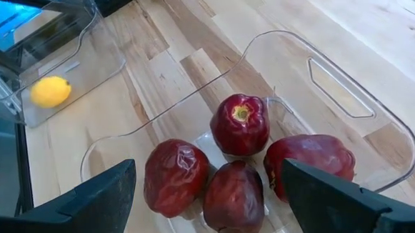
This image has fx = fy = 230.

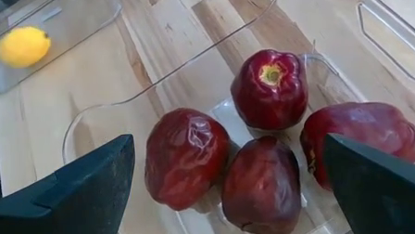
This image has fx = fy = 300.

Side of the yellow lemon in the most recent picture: left.
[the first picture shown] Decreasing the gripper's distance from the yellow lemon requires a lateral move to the left.
